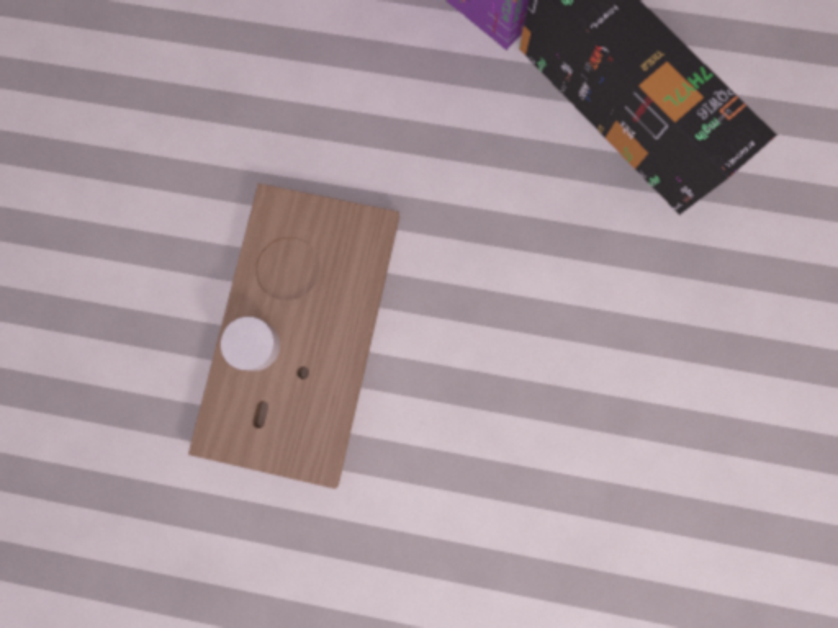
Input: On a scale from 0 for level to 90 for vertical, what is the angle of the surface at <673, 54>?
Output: approx. 0°
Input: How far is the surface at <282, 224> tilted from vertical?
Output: approx. 90°
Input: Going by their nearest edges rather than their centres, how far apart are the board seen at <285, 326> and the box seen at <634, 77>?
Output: approx. 5.4 inches
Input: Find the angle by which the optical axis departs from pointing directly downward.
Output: approx. 8°
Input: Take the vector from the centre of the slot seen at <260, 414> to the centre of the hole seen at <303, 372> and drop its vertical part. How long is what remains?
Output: approx. 1.4 inches
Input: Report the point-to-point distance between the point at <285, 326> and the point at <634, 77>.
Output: approx. 9.9 inches
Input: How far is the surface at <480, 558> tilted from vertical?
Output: approx. 90°
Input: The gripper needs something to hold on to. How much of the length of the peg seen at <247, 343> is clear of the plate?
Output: approx. 0.6 inches
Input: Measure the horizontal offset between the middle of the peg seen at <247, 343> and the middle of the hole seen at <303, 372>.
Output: approx. 1.4 inches
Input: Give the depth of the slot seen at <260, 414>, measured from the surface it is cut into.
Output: approx. 0.4 inches
